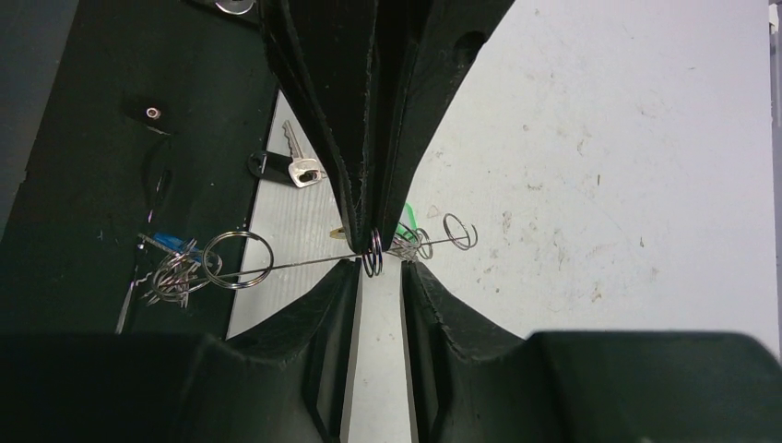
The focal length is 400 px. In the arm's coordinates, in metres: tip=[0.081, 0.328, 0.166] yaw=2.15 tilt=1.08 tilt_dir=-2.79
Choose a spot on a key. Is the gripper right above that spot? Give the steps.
Key: pixel (305, 173)
Where the gripper would land: (298, 279)
Error right in the picture ≈ 0.002 m
Error up in the picture ≈ 0.080 m
Picture right, in the arm's axes = (cos(yaw), sin(yaw)) = (cos(2.15), sin(2.15)) = (-0.547, 0.837)
Picture up, in the arm's axes = (-sin(yaw), cos(yaw)) = (-0.837, -0.547)
Move = error right × picture right + error up × picture up = 0.002 × (-0.547, 0.837) + 0.080 × (-0.837, -0.547) = (-0.068, -0.042) m
Goal = tip + move = (0.081, 0.328) + (-0.068, -0.042) = (0.013, 0.286) m
Distance to move = √((-0.068)² + (-0.042)²) = 0.080 m
Lined up (within 0.02 m)? 0.080 ≥ 0.02, so no
